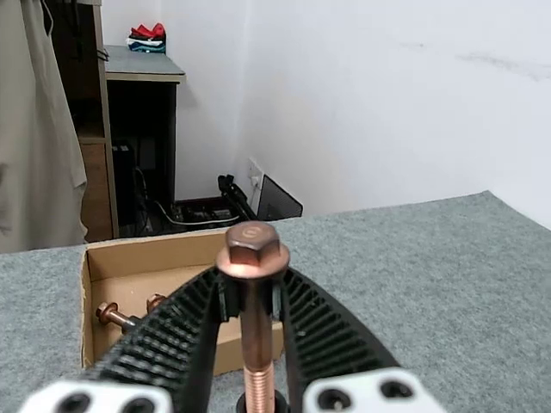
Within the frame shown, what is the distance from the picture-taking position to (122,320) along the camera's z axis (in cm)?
38.2

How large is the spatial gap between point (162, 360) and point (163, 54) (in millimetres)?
1746

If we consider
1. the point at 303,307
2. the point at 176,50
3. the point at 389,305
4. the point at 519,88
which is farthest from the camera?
the point at 176,50

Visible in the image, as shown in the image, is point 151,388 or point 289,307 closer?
point 151,388

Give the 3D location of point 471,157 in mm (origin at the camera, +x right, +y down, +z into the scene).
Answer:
(370, -82, 702)

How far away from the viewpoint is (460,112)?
712 millimetres

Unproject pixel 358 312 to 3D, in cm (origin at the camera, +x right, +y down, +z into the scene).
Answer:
(10.1, 11.8, 41.9)

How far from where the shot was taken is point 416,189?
833 millimetres

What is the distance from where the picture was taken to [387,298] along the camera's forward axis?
0.441 meters

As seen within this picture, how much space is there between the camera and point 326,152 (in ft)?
3.714

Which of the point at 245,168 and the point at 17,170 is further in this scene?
the point at 245,168

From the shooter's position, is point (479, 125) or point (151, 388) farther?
point (479, 125)

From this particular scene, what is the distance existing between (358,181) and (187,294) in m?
0.945

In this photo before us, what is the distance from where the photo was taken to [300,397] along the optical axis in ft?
0.256

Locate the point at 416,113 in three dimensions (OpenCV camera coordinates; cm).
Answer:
(31.2, -18.4, 80.7)

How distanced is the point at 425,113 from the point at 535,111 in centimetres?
21.4

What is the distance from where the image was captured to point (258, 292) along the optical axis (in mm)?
115

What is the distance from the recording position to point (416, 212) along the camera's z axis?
0.634 meters

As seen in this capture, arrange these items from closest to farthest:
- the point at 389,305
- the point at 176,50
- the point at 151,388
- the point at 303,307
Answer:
the point at 151,388 → the point at 303,307 → the point at 389,305 → the point at 176,50

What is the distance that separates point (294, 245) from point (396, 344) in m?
0.195

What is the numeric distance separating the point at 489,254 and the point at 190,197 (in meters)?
1.421

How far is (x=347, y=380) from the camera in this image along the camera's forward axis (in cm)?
7.6

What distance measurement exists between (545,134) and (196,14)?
128.2 centimetres
